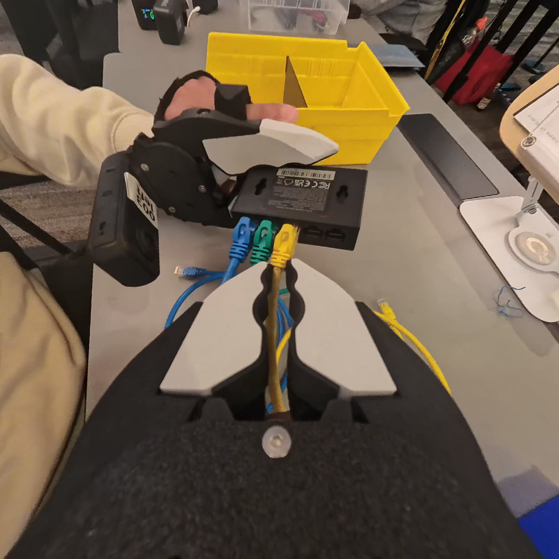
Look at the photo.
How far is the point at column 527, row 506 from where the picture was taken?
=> ~0.237 meters
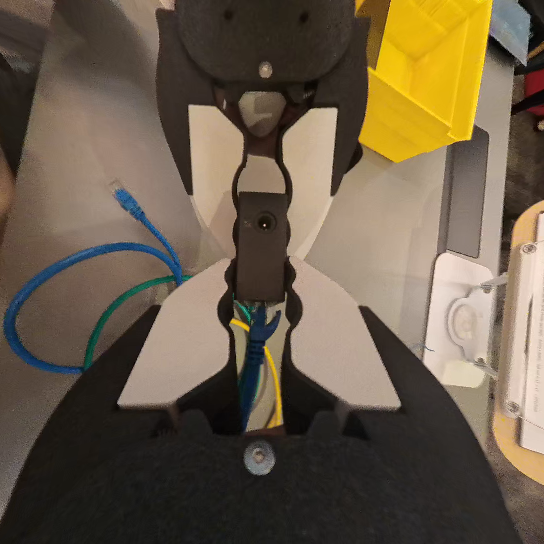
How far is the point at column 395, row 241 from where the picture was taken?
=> ~0.424 meters
